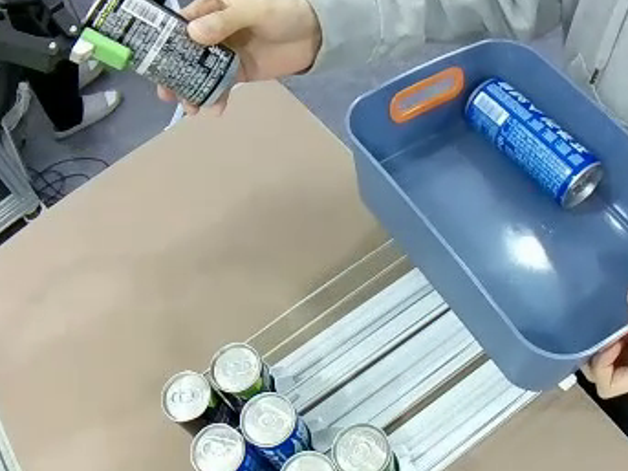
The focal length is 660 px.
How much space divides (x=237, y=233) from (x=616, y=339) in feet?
1.78

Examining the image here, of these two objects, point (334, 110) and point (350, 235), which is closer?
point (350, 235)

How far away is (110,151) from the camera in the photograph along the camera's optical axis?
7.295 feet

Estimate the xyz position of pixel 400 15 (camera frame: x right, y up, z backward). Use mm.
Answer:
(72, 197, -564)

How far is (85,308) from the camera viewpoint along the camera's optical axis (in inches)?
33.51

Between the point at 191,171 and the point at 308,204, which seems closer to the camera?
the point at 308,204

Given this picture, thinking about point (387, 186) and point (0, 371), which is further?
point (0, 371)

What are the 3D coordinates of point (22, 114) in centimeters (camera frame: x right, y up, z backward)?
(-113.8, 49.3, -239.0)

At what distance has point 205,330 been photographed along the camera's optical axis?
80.0cm

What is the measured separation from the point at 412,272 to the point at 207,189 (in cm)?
31.9

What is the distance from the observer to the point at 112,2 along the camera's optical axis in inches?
16.85

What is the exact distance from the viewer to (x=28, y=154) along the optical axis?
2315 millimetres

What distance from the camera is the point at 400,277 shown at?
2.582 feet

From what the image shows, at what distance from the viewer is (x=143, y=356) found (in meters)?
0.80

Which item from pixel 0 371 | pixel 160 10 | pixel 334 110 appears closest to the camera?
pixel 160 10

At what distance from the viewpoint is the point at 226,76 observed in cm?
47.4

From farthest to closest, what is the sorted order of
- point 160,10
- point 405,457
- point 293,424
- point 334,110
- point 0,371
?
1. point 334,110
2. point 0,371
3. point 405,457
4. point 293,424
5. point 160,10

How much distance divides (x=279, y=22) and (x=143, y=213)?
0.47 meters

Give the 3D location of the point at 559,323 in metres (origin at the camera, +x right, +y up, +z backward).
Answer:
(0.201, -0.070, -0.513)

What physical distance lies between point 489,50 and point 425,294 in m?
0.31

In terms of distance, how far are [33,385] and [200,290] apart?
25.8 centimetres

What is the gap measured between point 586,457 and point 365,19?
0.50m

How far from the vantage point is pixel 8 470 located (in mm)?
877
